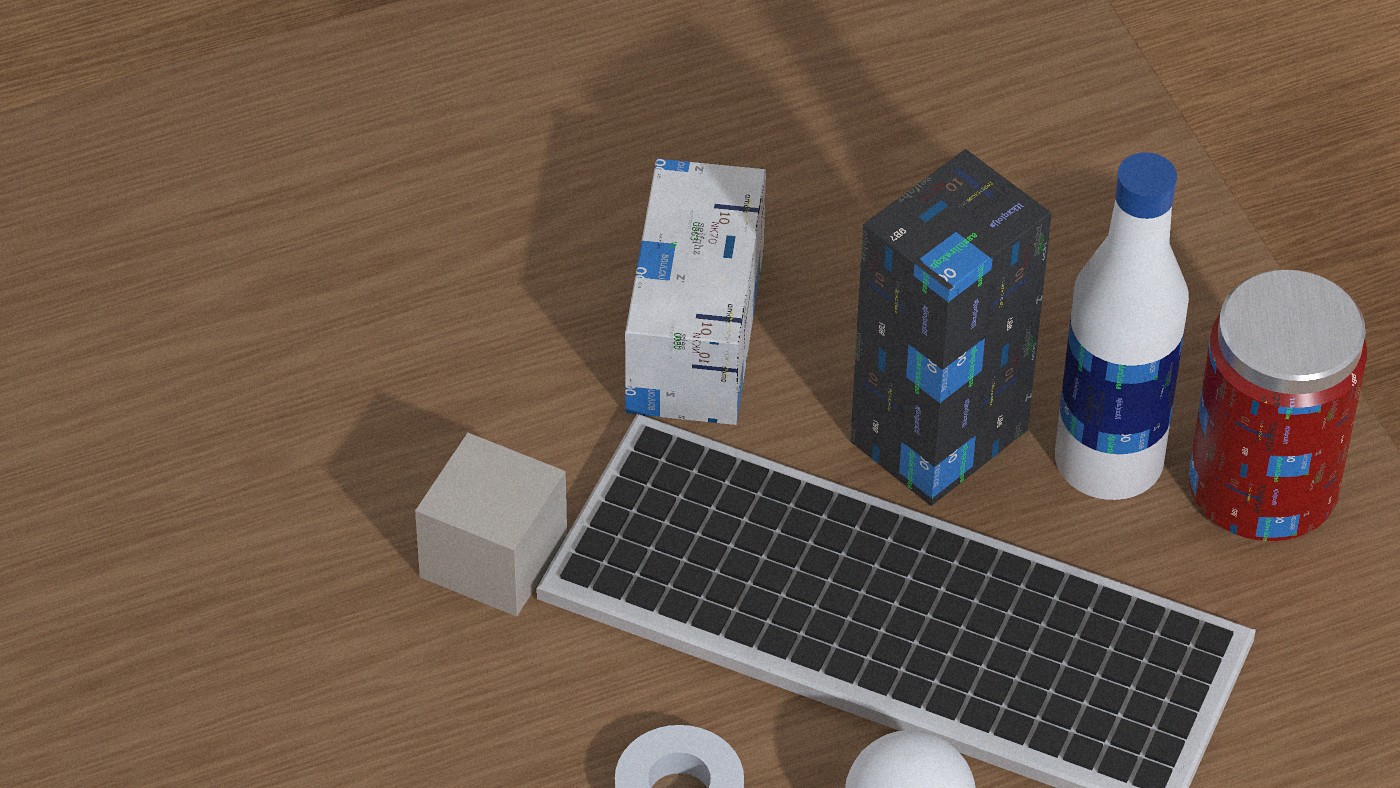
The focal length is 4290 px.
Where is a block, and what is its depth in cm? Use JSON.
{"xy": [491, 524], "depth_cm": 224.5}
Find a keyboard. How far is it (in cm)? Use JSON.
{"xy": [896, 615], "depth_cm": 226.1}
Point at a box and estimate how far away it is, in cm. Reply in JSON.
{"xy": [695, 291], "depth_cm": 233.1}
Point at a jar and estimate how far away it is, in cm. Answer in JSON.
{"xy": [1278, 405], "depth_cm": 222.0}
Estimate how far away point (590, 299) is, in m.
2.419
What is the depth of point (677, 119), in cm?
250.7
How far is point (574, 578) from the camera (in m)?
2.275
